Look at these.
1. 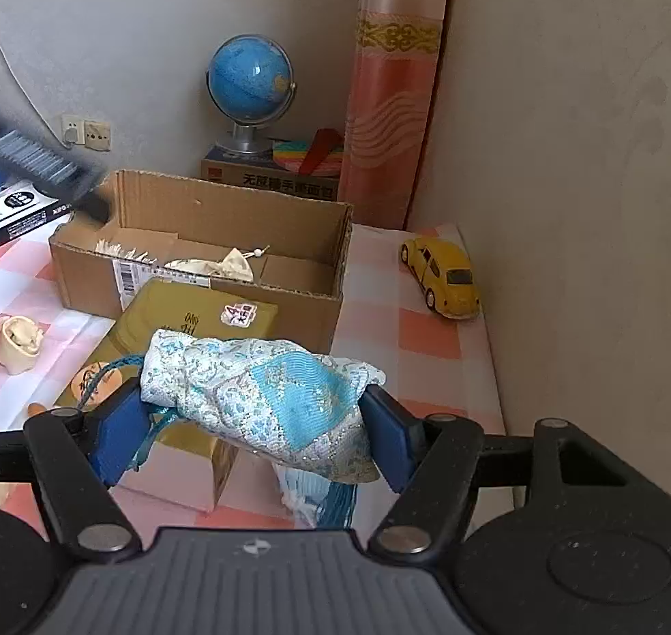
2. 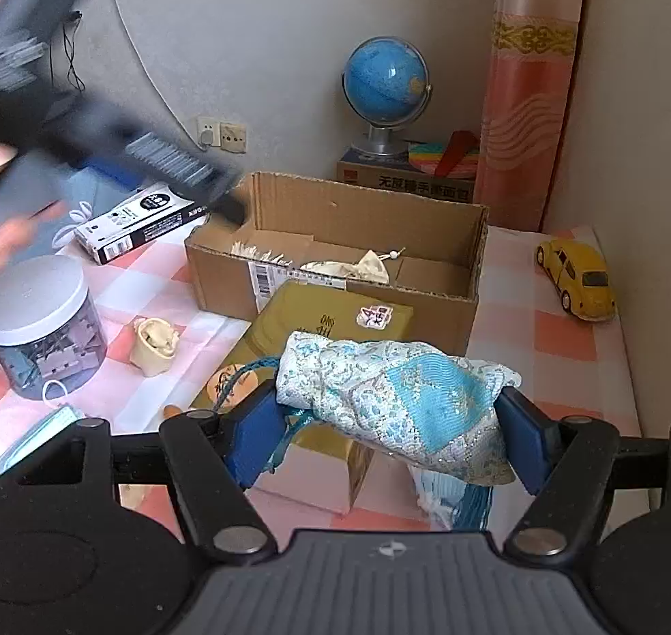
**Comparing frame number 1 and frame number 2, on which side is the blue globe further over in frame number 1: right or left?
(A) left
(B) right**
A

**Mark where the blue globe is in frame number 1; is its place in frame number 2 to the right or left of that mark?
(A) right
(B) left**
A

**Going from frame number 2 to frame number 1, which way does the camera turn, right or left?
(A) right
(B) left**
A

